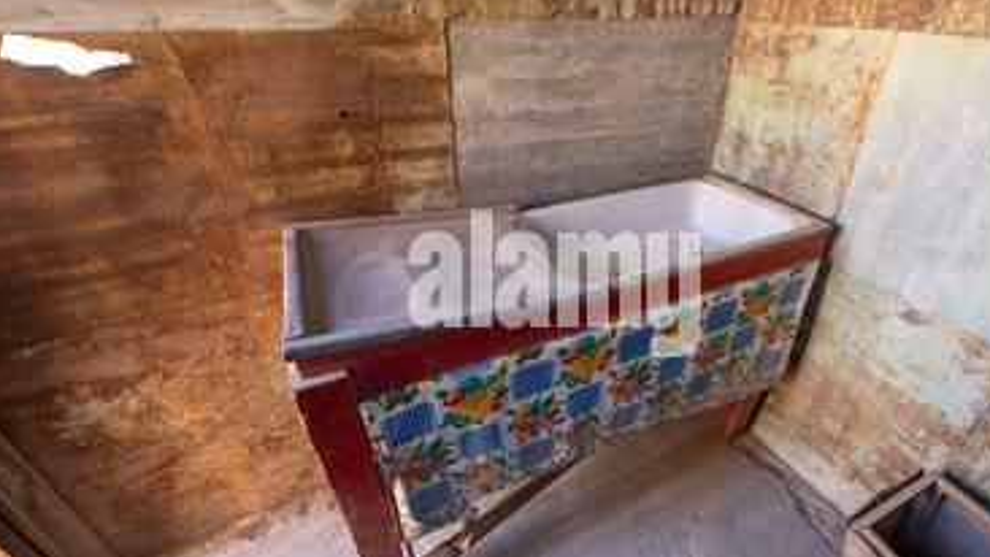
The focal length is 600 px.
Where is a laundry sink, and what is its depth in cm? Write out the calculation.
Location: (528, 374)
Opposite edges: (307, 423), (820, 250)
Size in the image = √((820 − 307)² + (423 − 250)²) = 541 px
Physical size ≈ 106.1 cm
Distance from the camera = focal length × physical size / size in the image = 600 × 106.1 / 541 = 117.7 cm
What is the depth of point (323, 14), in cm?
109.3
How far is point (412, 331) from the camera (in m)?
0.957
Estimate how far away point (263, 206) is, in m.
1.196
